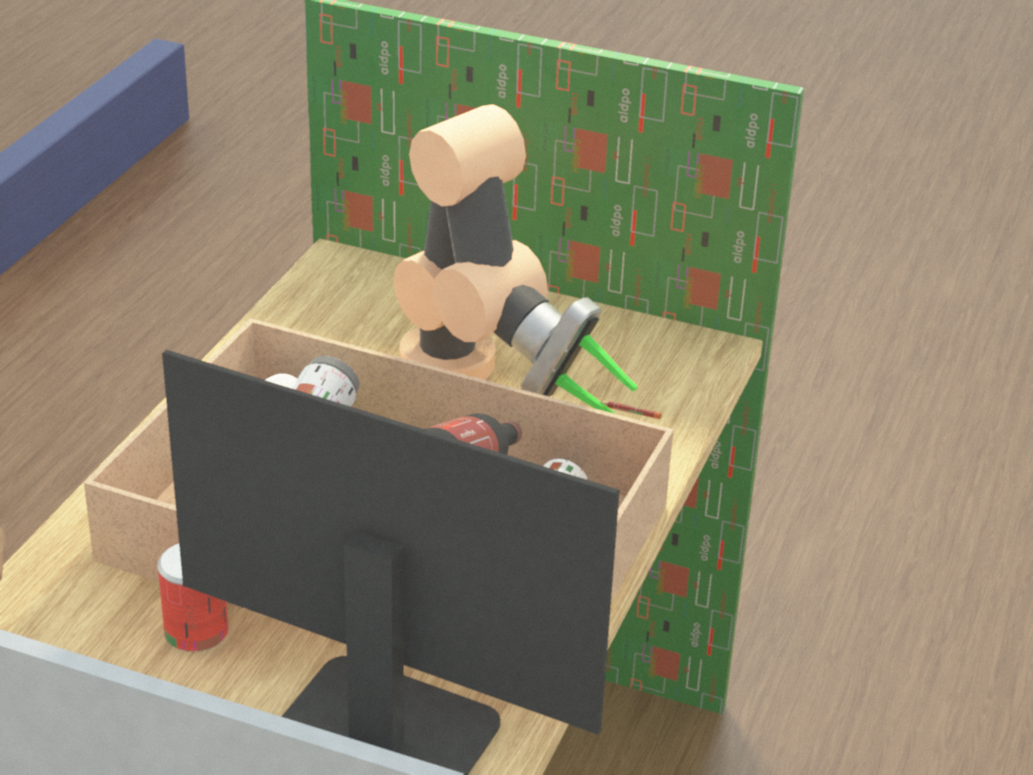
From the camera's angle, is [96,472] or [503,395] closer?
[96,472]

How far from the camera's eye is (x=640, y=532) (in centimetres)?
234.2

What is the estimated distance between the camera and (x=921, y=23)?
219.75 inches

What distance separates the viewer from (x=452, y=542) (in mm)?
1888

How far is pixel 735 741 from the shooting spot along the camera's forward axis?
3139 mm

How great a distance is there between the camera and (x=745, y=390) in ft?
9.282

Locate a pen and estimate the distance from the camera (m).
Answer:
[633, 409], 2.428 m

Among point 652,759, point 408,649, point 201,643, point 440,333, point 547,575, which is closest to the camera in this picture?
point 547,575

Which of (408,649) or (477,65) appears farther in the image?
(477,65)

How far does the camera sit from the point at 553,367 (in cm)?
244.7

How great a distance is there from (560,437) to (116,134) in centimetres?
247.9

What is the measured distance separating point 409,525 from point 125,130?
2.958 meters

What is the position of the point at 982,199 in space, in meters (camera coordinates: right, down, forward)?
(1.152, -0.465, 4.706)

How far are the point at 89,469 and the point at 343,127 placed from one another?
1158 mm

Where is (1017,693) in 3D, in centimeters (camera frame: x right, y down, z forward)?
(85.7, 52.3, 325.5)

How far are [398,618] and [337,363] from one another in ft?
1.763

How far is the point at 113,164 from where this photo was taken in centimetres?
461.7

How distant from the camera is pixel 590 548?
181.2 centimetres
